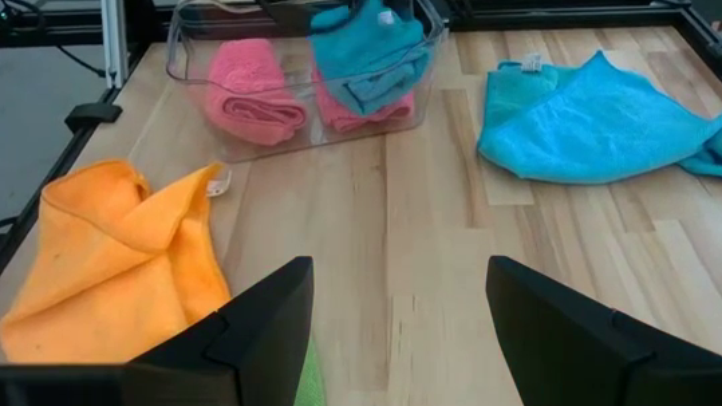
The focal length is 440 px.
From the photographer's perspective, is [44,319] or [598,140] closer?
[44,319]

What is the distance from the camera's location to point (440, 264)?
0.35m

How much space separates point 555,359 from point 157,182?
434 millimetres

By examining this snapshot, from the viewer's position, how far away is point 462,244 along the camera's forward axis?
0.37 metres

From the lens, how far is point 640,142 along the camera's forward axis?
395 mm

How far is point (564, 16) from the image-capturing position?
574mm

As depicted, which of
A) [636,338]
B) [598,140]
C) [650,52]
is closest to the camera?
[636,338]

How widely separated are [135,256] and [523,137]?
35.5 cm

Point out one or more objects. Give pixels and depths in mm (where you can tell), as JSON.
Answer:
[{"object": "clear plastic tray", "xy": [196, 28]}, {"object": "folded sky blue towel", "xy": [370, 52], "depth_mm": 423}]

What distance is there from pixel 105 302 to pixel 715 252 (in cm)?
48.8

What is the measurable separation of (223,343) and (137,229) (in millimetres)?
349

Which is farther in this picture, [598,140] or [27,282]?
[598,140]

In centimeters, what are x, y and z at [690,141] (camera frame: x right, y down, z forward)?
(30.3, -5.7, 39.1)

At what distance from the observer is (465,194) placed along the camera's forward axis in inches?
15.83

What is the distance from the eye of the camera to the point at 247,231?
39.1cm

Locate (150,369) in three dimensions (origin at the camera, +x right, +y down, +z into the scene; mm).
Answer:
(-19, 15, 39)

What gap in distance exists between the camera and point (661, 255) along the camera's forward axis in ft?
1.14

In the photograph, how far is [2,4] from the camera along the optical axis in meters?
0.63
